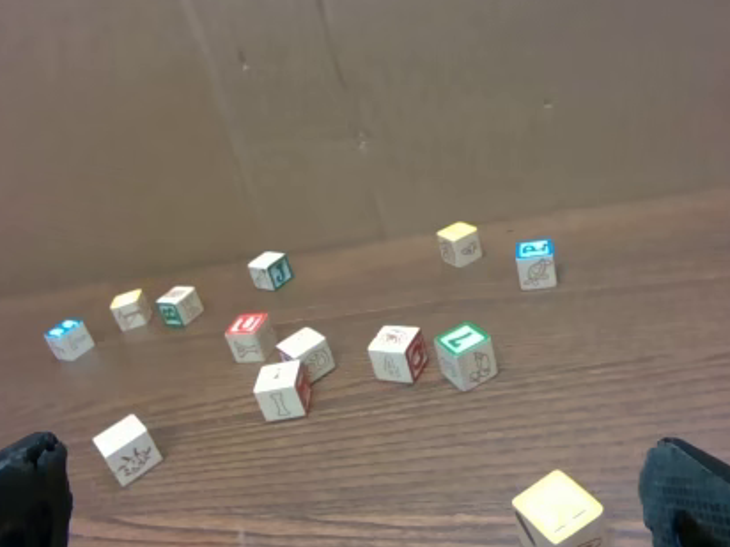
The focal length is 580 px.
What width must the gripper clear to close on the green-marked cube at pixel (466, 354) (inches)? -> 1.5
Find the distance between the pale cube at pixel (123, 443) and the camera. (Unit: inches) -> 15.3
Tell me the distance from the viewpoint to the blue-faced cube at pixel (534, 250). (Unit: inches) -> 18.8
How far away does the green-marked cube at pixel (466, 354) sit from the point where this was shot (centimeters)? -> 38.1
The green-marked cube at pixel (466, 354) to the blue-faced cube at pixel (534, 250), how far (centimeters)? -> 13.8
